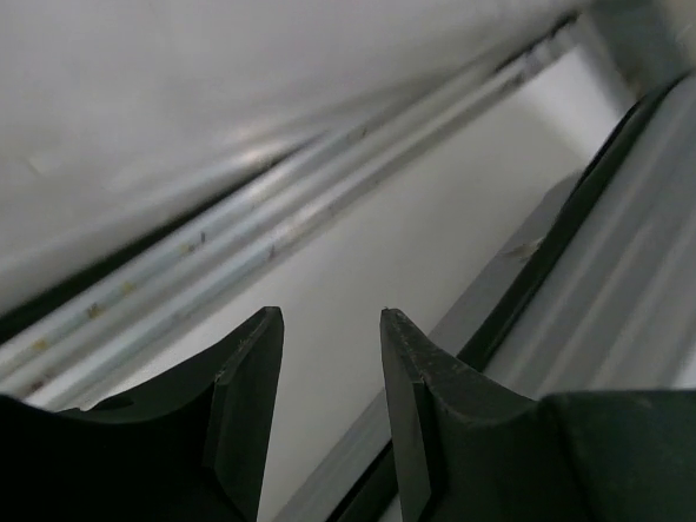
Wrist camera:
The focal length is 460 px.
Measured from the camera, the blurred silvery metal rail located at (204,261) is 30.2 centimeters away.
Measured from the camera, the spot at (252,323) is 12.7 centimeters away.
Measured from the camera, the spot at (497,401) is 7.3 centimeters away.
